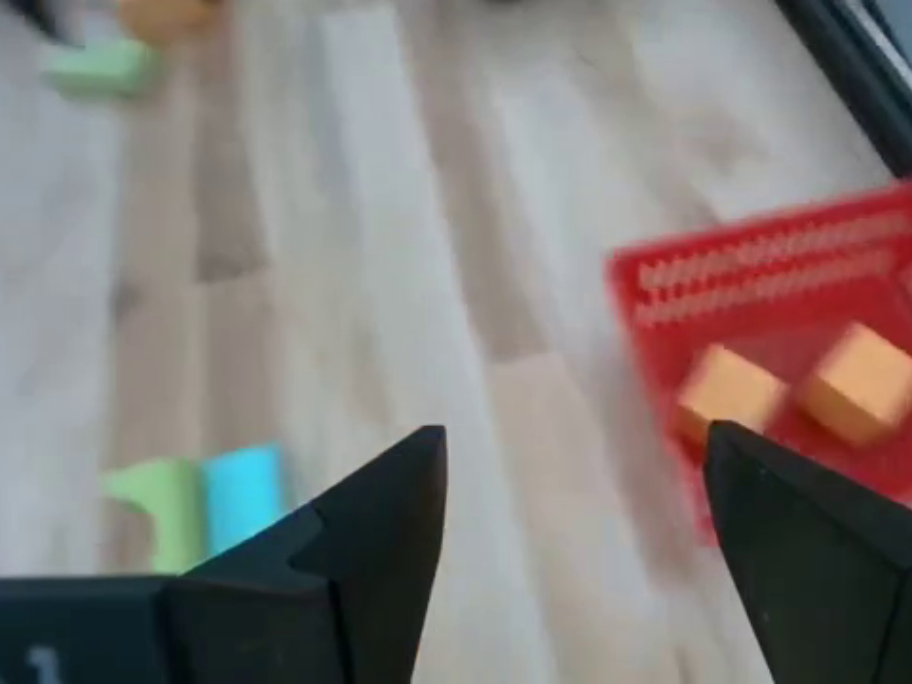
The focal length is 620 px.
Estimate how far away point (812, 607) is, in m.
0.07
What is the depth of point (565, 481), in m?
0.26
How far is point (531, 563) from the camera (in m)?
0.25
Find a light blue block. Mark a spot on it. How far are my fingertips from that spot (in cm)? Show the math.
Where the fingertips would meet: at (577, 452), depth ~ 10.9 cm
Light blue block: at (242, 483), depth ~ 25.1 cm
Ahead = object depth - fingertip depth = 25.1 - 10.9 = 14.2 cm
Right of the fingertips ~ -12.2 cm
Down from the fingertips ~ 3.7 cm
Total distance = sqrt(ahead**2 + right**2 + down**2) = sqrt(14.2**2 + (-12.2)**2 + 3.7**2) = 19.1 cm
